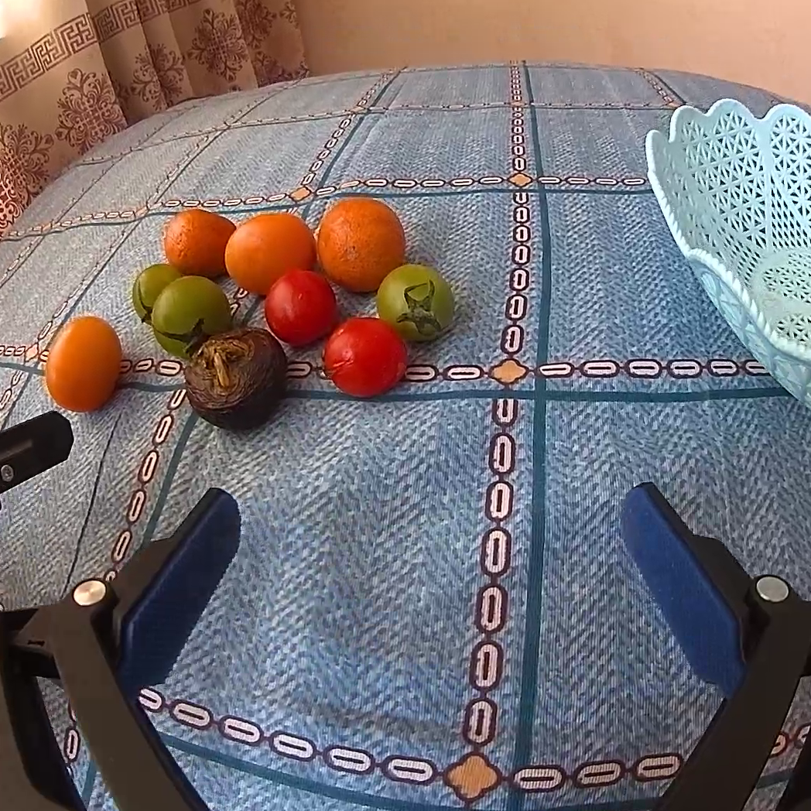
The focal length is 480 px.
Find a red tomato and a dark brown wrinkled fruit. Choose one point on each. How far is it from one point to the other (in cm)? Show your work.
Red tomato: pixel (364, 355), depth ≈ 15.6 cm
Dark brown wrinkled fruit: pixel (234, 376), depth ≈ 15.5 cm
Difference across the image ≈ 4.6 cm
Depth difference = 15.6 - 15.5 = 0.1 cm
Total distance = √(difference across the image² + depth difference²) = √(4.6² + 0.1²) = 4.6 cm
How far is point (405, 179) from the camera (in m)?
0.261
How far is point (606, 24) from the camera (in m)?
0.829
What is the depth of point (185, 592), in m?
0.076
